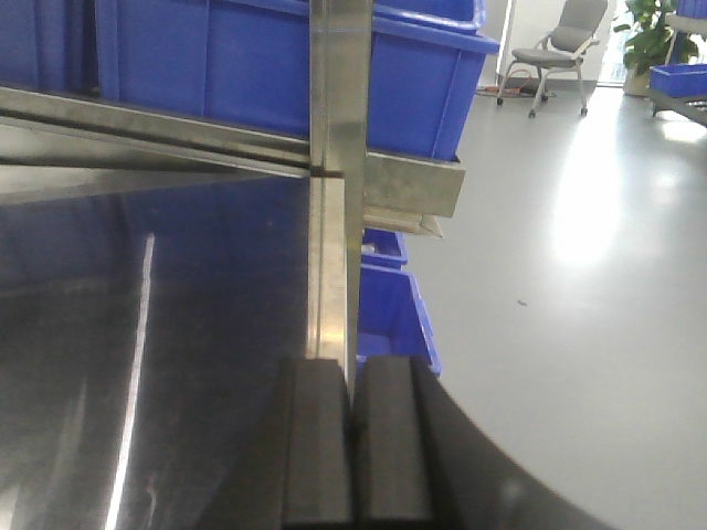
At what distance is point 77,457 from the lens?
10.48 inches

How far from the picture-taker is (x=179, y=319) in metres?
0.370

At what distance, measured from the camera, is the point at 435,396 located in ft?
0.327

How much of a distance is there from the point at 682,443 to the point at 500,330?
57.8 centimetres

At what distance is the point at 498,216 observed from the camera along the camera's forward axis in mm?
2634

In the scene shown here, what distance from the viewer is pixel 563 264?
7.316ft

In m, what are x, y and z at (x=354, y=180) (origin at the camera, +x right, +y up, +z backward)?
(0.001, 0.079, -0.649)

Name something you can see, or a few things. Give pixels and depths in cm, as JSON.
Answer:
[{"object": "shelf", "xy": [387, 304], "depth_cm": 129.1}]

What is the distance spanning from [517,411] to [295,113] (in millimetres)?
1135

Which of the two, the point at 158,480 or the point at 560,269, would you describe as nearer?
the point at 158,480

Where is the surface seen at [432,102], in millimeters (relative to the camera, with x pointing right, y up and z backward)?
(97, 179, -678)

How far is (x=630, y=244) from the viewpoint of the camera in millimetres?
2418

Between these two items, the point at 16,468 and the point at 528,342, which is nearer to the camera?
the point at 16,468

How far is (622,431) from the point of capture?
1431mm

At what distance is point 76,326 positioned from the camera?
35.7 cm

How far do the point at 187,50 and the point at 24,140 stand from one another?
20.4 centimetres

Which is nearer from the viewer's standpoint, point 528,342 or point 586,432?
point 586,432

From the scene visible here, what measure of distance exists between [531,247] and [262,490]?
7.912ft
